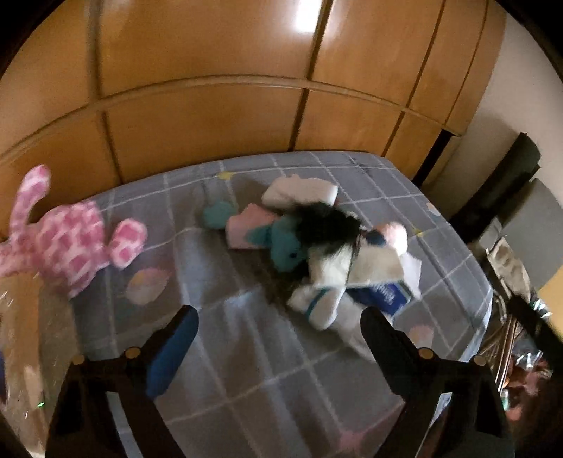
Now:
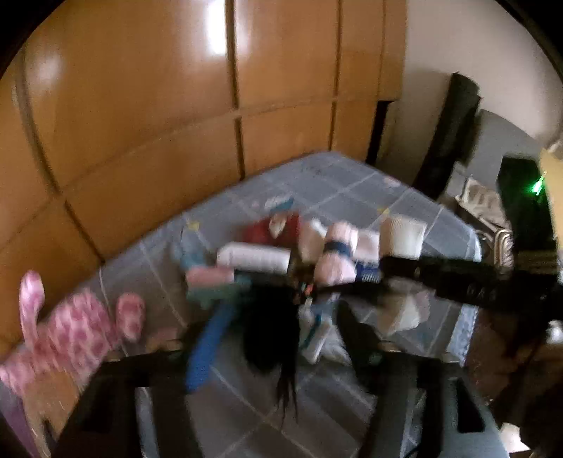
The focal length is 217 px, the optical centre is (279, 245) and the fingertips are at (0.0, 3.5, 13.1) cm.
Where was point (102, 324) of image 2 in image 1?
[94, 240]
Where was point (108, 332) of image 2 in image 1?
[97, 250]
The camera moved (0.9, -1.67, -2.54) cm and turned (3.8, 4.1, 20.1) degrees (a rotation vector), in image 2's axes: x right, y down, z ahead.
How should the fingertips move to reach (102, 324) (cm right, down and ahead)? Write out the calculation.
In image 1: (94, 240)
Lens distortion: too large to triangulate
Depth ≈ 19.6 cm
Right of the camera ≈ -22.8 cm
Down from the camera ≈ 10.2 cm
Offset = (right, down, depth) − fingertips = (-22.8, 10.2, 19.6) − (0.0, 3.5, 13.1) = (-22.8, 6.7, 6.5) cm
Is that point where the fingertips would close? no
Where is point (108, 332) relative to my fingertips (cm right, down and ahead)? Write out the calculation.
In image 1: (97, 250)
Lens distortion: too large to triangulate
Depth ≈ 19.7 cm
Right of the camera ≈ -22.0 cm
Down from the camera ≈ 11.1 cm
Offset = (right, down, depth) − fingertips = (-22.0, 11.1, 19.7) − (0.0, 3.5, 13.1) = (-22.0, 7.6, 6.6) cm
Is that point where the fingertips would close? no
